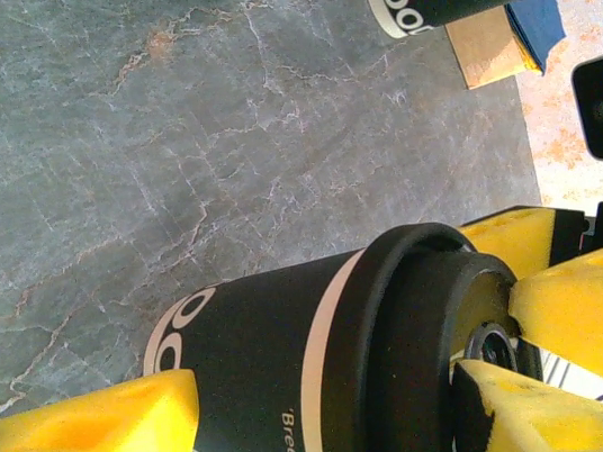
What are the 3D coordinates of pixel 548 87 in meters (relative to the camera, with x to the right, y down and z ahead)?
(0.358, -0.201, 0.624)

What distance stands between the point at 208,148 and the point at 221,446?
0.422ft

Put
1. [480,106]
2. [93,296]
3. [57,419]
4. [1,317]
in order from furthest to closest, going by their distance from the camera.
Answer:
[480,106], [93,296], [1,317], [57,419]

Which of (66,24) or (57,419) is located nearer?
(57,419)

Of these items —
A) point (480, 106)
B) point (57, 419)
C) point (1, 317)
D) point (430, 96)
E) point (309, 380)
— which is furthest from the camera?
point (480, 106)

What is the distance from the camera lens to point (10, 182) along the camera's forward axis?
145 millimetres

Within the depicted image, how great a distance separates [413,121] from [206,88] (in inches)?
7.95

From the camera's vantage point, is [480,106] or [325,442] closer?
[325,442]

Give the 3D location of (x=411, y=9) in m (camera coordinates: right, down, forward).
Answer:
(0.079, -0.156, 0.314)

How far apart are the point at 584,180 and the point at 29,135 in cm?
68.6

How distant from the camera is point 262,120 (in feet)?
0.761

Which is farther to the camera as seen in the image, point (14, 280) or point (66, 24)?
point (66, 24)

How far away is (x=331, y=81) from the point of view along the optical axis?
281 mm

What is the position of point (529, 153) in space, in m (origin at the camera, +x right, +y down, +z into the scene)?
(0.316, -0.101, 0.600)

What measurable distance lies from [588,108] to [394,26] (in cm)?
19.1

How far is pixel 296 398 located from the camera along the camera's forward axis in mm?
98

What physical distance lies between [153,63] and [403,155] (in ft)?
0.670

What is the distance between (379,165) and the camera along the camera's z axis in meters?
0.309

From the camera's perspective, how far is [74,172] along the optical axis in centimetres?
16.0

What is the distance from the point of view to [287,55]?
0.253m

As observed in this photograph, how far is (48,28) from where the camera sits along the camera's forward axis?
160 millimetres

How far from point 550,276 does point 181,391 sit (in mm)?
100

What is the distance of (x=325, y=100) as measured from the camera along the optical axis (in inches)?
10.76
